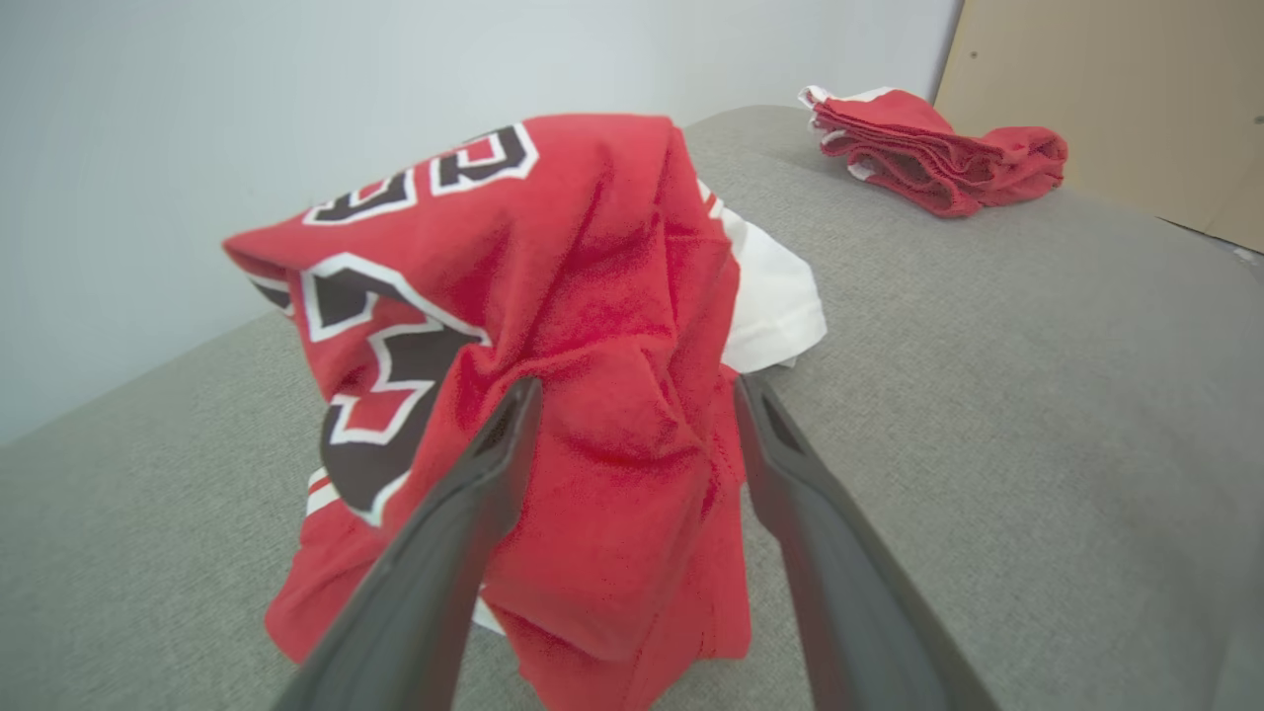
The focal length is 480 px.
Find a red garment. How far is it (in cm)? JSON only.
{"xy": [528, 260], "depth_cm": 10.3}
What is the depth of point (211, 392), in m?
0.248
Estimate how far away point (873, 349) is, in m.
0.240
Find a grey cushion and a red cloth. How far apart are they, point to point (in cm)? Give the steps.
Grey cushion: pixel (1024, 393), depth ≈ 22.3 cm
Red cloth: pixel (959, 174), depth ≈ 30.3 cm
Offset in the image plane ≈ 14.2 cm
Depth offset = 30.3 - 22.3 = 8.0 cm
Straight-line distance = √(offset in the image plane² + depth offset²) = √(14.2² + 8.0²) = 16.3 cm
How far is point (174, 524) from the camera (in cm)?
18.9
